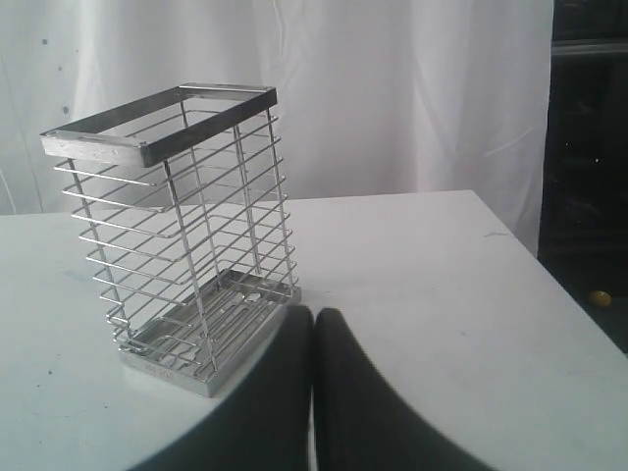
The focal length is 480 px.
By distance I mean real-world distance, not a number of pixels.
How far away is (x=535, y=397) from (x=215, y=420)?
0.34 metres

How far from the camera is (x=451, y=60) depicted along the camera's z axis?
68.9cm

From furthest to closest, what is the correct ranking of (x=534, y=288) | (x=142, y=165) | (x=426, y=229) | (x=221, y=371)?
(x=426, y=229), (x=534, y=288), (x=221, y=371), (x=142, y=165)

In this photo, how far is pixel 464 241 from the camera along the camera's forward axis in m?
0.57

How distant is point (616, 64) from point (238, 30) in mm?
1152

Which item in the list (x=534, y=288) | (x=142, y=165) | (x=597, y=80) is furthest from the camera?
(x=597, y=80)

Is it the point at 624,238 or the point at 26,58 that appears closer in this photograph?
the point at 26,58

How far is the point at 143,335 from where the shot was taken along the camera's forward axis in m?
0.44

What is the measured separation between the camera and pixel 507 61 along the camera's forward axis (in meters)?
0.69

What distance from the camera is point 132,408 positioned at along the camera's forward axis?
0.37 meters

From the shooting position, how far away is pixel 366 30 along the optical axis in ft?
2.29

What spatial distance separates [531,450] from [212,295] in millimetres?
311

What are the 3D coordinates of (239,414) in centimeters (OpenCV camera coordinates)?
(-1.1, 2.9, 7.2)

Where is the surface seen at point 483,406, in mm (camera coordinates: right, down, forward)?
(120, 136, 344)

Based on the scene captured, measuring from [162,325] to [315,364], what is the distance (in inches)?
15.38

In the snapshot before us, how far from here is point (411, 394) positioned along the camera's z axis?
0.243 ft

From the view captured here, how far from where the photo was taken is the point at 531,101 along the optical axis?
71.2cm

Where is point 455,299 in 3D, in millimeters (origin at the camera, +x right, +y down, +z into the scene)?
(137, 82, 465)

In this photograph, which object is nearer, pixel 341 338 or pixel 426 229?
pixel 341 338

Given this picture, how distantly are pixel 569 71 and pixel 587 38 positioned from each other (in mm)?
91

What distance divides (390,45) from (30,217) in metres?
0.62

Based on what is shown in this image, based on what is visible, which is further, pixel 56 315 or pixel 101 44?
pixel 101 44

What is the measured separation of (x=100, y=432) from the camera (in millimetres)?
355
